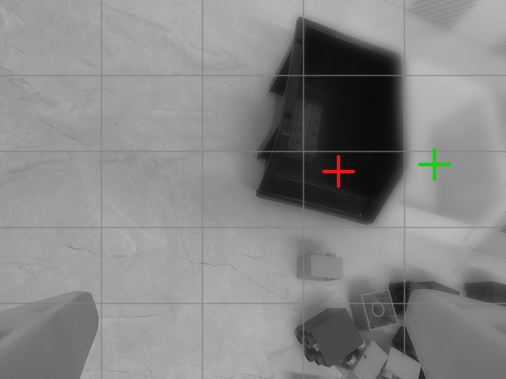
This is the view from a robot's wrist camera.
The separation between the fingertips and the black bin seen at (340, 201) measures 8.7 inches.
